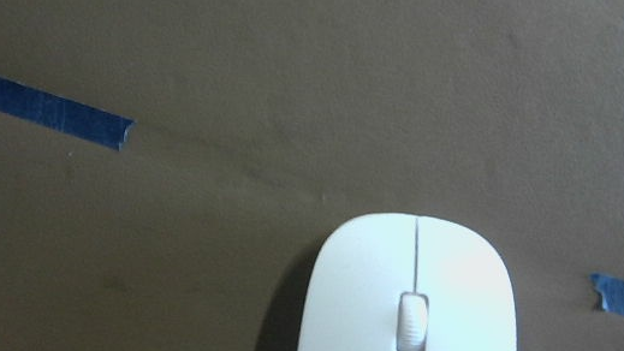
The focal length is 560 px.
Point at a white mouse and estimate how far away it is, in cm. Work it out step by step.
Position in the image: (406, 337)
Endpoints: (302, 322), (515, 322)
Apparent size = 515 - 302 = 213 px
True size ≈ 5.5 cm
Distance = focal length * true size / apparent size = 560 * 5.5 / 213 = 14.5 cm
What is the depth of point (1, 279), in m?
0.17
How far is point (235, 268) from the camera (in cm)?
16.6
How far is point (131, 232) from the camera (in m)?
0.17
